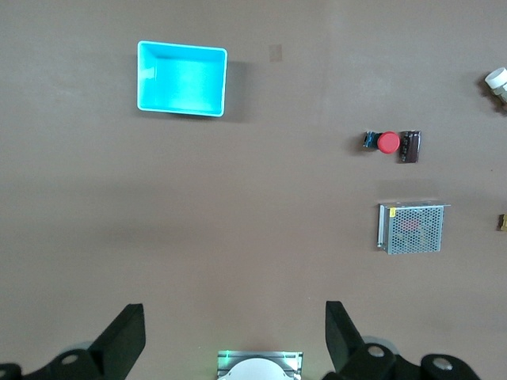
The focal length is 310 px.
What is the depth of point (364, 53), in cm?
57.1
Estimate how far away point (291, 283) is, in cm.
67.5
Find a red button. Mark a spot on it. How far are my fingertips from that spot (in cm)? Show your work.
Where the fingertips would meet: pixel (236, 309), depth: about 16.4 cm
Red button: pixel (388, 142), depth: about 57.0 cm
Forward = object depth - fingertip depth = 57.0 - 16.4 = 40.6 cm
Right of the fingertips: about 25.8 cm
Down from the fingertips: about -15.7 cm
Distance = sqrt(forward^2 + right^2 + down^2) = sqrt(40.6^2 + 25.8^2 + (-15.7)^2) = 50.6 cm
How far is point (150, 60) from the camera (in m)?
0.55
